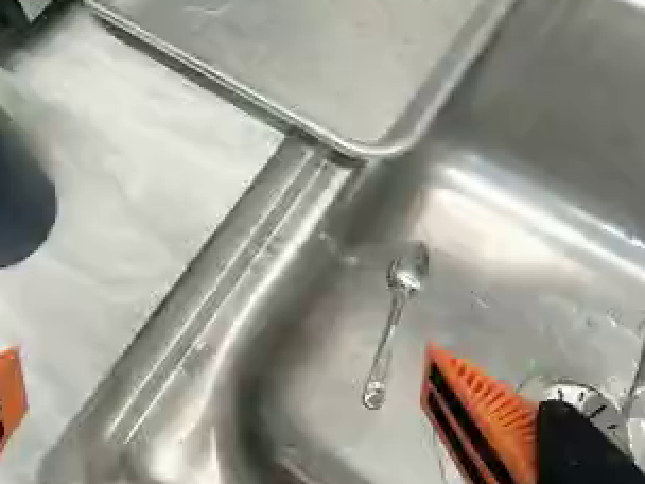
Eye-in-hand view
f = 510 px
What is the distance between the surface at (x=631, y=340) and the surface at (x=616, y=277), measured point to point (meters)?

0.055 meters

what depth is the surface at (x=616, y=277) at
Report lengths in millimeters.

499 millimeters

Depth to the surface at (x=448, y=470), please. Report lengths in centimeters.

44.4 centimeters

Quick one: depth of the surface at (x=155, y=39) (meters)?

0.287 meters

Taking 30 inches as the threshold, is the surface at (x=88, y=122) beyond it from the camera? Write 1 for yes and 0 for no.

0

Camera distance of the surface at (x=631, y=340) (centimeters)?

49.0 centimeters

